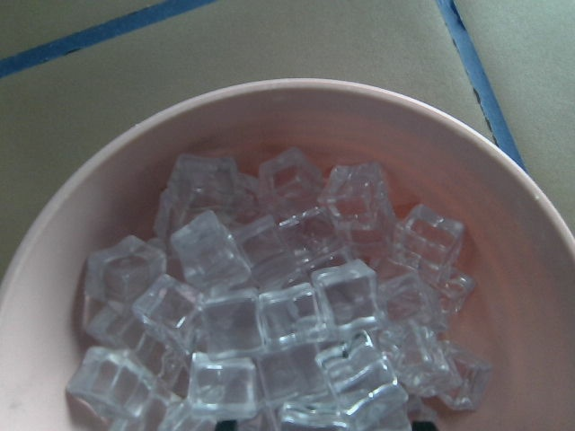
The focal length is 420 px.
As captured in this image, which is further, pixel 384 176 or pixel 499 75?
pixel 499 75

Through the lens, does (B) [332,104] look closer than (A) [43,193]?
Yes

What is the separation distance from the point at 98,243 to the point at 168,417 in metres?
0.07

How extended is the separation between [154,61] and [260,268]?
0.14 meters

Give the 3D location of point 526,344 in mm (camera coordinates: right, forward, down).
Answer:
(96, 168, 53)

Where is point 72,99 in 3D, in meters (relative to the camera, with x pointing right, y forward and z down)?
(-0.121, 0.233, -0.065)

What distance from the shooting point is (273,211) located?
180 millimetres

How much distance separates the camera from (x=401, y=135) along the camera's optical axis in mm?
152

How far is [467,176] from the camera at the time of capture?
0.15 metres

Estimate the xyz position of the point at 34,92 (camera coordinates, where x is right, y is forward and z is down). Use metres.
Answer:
(-0.143, 0.233, -0.069)

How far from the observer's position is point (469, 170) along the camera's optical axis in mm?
148

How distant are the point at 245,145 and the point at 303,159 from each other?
0.03 metres

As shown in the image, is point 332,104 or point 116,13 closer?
point 332,104

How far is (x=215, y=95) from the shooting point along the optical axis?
0.14 metres

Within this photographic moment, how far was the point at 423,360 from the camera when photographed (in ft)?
0.50

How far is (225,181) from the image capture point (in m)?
0.17

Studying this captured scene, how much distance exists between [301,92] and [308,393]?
11.2 cm

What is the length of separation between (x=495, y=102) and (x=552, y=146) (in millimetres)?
42

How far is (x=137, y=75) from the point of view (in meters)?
0.23

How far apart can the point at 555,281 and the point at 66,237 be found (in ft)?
0.57

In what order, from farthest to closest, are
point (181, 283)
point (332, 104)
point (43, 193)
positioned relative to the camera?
point (43, 193) > point (181, 283) > point (332, 104)

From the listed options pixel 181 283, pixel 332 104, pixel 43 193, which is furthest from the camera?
pixel 43 193

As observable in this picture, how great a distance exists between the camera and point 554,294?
5.89 inches
